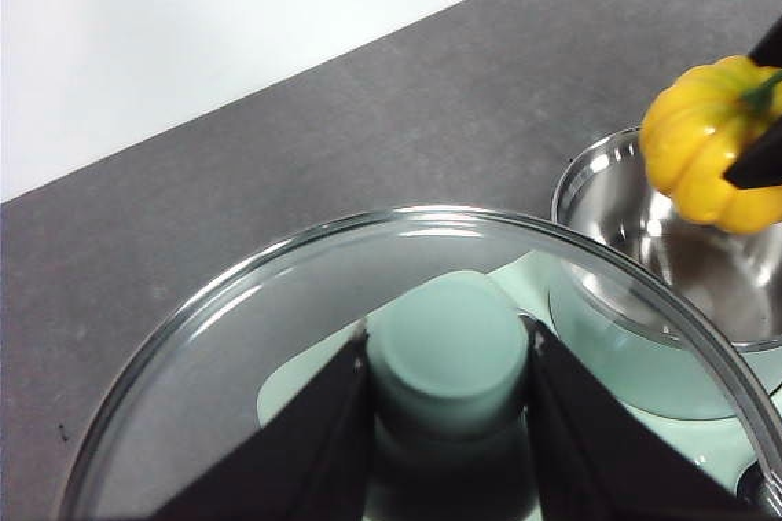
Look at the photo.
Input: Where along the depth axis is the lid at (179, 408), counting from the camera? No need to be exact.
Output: It's 6 inches away.
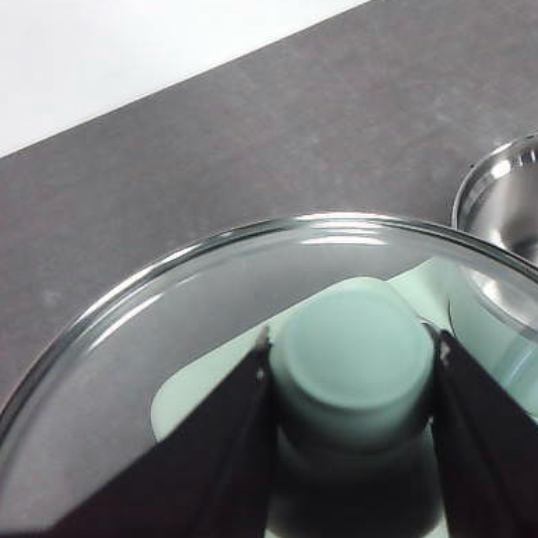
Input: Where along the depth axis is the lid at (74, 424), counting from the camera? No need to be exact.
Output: It's 6 inches away.
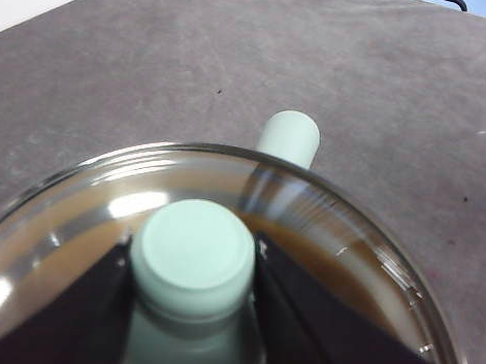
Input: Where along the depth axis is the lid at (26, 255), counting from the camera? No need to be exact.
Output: It's 7 inches away.
